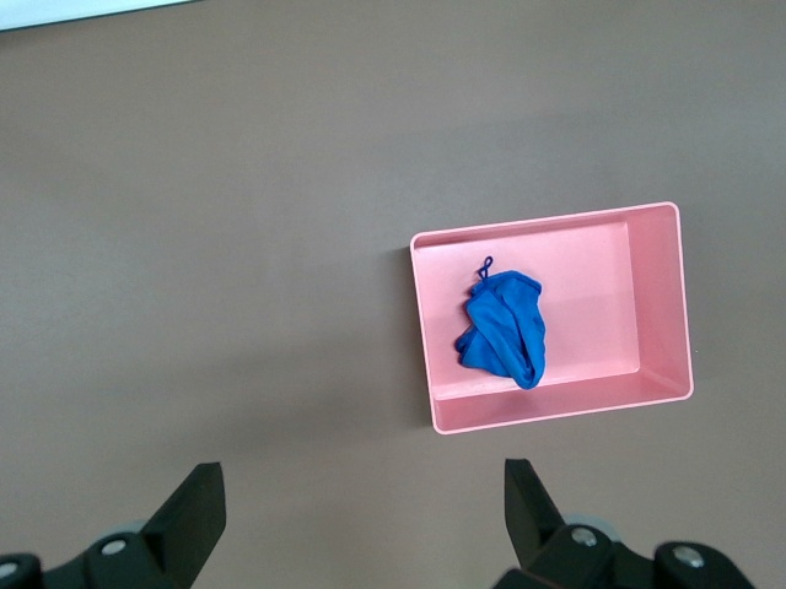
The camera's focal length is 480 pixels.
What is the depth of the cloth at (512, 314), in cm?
63.5
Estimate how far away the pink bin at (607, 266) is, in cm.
59.3
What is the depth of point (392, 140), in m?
0.631
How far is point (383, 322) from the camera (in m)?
0.650
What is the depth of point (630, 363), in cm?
66.4
